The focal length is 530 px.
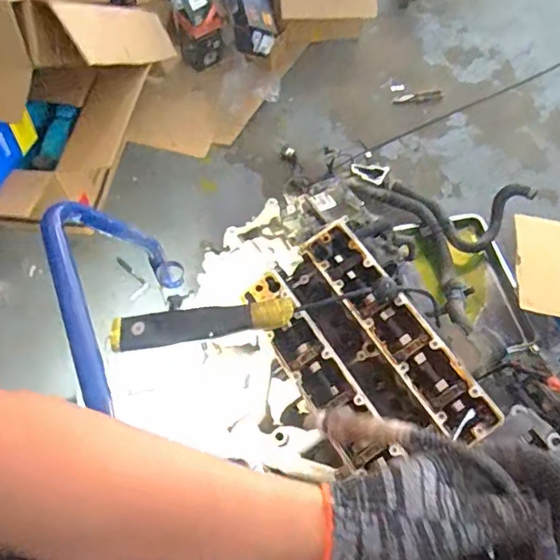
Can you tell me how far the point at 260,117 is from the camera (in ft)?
6.800

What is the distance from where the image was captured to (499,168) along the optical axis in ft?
6.463

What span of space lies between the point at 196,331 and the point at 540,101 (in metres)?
1.930

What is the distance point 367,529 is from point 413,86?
224.7 cm

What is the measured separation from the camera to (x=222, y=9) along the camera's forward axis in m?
1.898

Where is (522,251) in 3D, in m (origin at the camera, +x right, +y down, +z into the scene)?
(0.700, -0.083, 1.510)

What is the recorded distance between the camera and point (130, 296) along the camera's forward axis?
174.1 cm

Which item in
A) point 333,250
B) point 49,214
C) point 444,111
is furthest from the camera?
point 444,111

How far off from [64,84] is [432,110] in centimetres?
136.9

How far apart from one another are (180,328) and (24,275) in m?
1.026

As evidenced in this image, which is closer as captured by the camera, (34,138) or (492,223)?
(34,138)

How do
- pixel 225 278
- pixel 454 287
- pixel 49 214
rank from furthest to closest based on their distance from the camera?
pixel 454 287 > pixel 225 278 > pixel 49 214

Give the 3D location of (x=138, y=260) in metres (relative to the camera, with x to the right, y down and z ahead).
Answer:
(-0.456, -0.064, 1.754)

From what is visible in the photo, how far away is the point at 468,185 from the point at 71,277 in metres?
1.565

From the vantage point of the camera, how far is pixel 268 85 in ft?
7.079

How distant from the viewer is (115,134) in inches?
64.27

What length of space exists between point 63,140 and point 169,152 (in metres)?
0.414

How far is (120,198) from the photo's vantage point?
6.118ft

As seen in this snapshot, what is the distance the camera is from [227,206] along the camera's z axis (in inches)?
75.90

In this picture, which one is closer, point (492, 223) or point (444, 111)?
point (492, 223)

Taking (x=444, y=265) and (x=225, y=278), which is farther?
(x=444, y=265)

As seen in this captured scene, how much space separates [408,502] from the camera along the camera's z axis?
0.914 feet

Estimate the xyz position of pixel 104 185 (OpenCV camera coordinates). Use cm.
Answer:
(-54.3, -29.0, 169.7)
